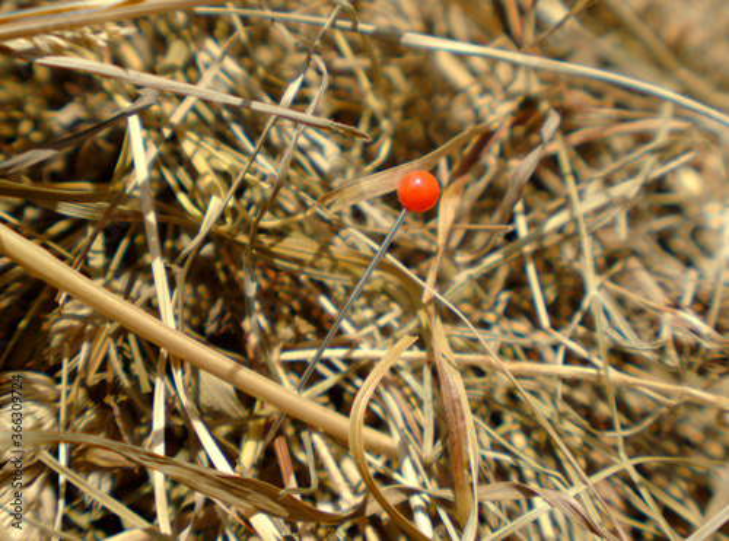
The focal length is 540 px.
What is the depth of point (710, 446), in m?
0.074
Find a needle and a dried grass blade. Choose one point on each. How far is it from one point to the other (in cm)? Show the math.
Needle: at (413, 200), depth ~ 5.4 cm
Dried grass blade: at (194, 91), depth ~ 5.5 cm
Gap in the image plane ~ 2.5 cm
Depth gap = 5.5 - 5.4 = 0.1 cm
Total distance = sqrt(gap in the image plane**2 + depth gap**2) = sqrt(2.5**2 + 0.1**2) = 2.5 cm
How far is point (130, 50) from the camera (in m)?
0.072
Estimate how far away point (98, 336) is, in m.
0.062
